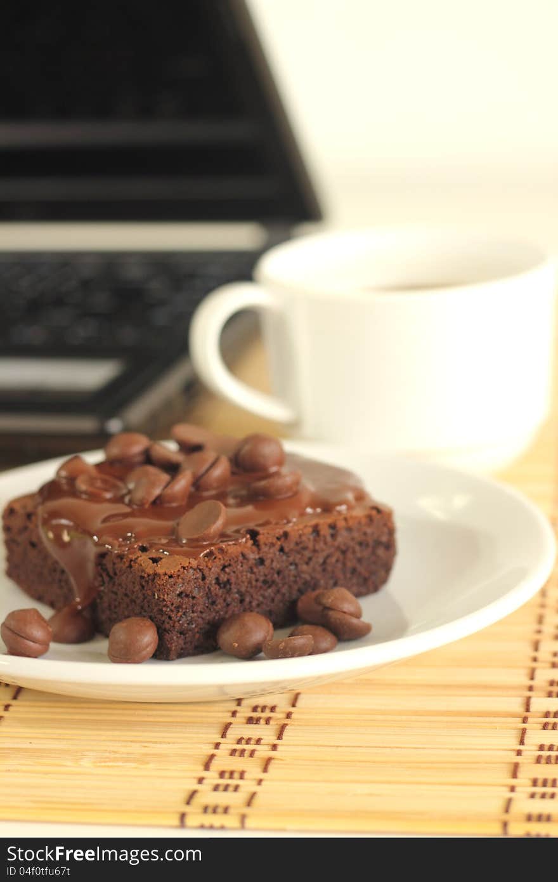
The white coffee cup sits 0.475 m from the camera.
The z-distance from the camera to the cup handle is 0.499 m.
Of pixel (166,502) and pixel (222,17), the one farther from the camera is pixel (222,17).
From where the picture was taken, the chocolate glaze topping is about 0.395 m away.
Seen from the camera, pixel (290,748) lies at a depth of 0.361 m.
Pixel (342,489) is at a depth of 0.418 m.
